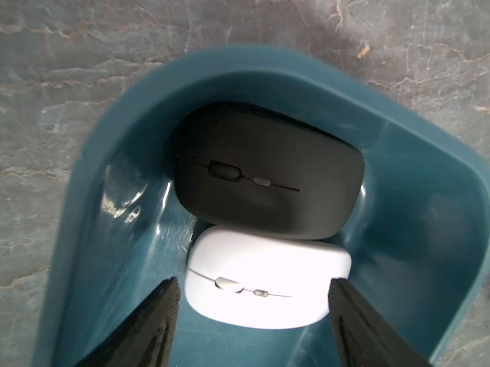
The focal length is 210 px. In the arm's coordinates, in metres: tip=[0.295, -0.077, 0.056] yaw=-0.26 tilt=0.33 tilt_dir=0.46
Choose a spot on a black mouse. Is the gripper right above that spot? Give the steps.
Black mouse: at (269, 174)
Going straight down, the gripper lands at: (240, 262)
Error right in the picture ≈ 0.016 m
Error up in the picture ≈ 0.046 m
Picture right, in the arm's axes = (cos(yaw), sin(yaw)) = (cos(-0.26), sin(-0.26)) = (0.966, -0.257)
Picture up, in the arm's axes = (-sin(yaw), cos(yaw)) = (0.257, 0.966)
Move = error right × picture right + error up × picture up = 0.016 × (0.966, -0.257) + 0.046 × (0.257, 0.966) = (0.027, 0.040) m
Goal = tip + move = (0.295, -0.077) + (0.027, 0.040) = (0.322, -0.037) m
Length of the move = √(0.027² + 0.040²) = 0.048 m
Lined up (within 0.02 m)? 0.048 ≥ 0.02, so no
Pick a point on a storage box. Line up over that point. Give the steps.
Storage box: at (418, 174)
Going straight down, the gripper lands at: (240, 262)
Error right in the picture ≈ 0.085 m
Error up in the picture ≈ 0.046 m
Picture right, in the arm's axes = (cos(yaw), sin(yaw)) = (cos(-0.26), sin(-0.26)) = (0.966, -0.257)
Picture up, in the arm's axes = (-sin(yaw), cos(yaw)) = (0.257, 0.966)
Move = error right × picture right + error up × picture up = 0.085 × (0.966, -0.257) + 0.046 × (0.257, 0.966) = (0.094, 0.023) m
Goal = tip + move = (0.295, -0.077) + (0.094, 0.023) = (0.389, -0.054) m
Length of the move = √(0.094² + 0.023²) = 0.097 m
Lined up to begin with (within 0.02 m)? 0.097 ≥ 0.02, so no
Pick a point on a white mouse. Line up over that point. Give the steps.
White mouse: at (266, 267)
Going straight down, the gripper lands at: (240, 262)
Error right in the picture ≈ 0.015 m
Error up in the picture ≈ -0.005 m
Picture right, in the arm's axes = (cos(yaw), sin(yaw)) = (cos(-0.26), sin(-0.26)) = (0.966, -0.257)
Picture up, in the arm's axes = (-sin(yaw), cos(yaw)) = (0.257, 0.966)
Move = error right × picture right + error up × picture up = 0.015 × (0.966, -0.257) + (-0.005) × (0.257, 0.966) = (0.013, -0.009) m
Goal = tip + move = (0.295, -0.077) + (0.013, -0.009) = (0.308, -0.086) m
Length of the move = √(0.013² + (-0.009)²) = 0.016 m
Lined up to begin with (within 0.02 m)? 0.016 < 0.02, so yes
